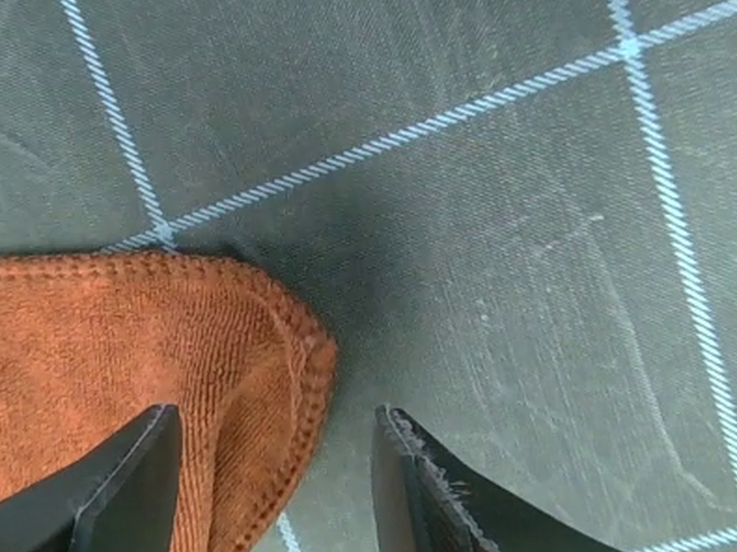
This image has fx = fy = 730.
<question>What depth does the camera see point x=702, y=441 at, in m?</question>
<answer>0.166 m</answer>
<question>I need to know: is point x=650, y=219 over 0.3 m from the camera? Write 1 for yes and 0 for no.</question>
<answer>0</answer>
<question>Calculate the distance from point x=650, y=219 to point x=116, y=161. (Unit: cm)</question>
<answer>11.6 cm</answer>
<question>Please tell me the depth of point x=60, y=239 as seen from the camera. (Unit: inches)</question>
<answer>6.6 in</answer>
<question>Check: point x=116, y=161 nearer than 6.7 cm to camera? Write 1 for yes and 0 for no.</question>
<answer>0</answer>
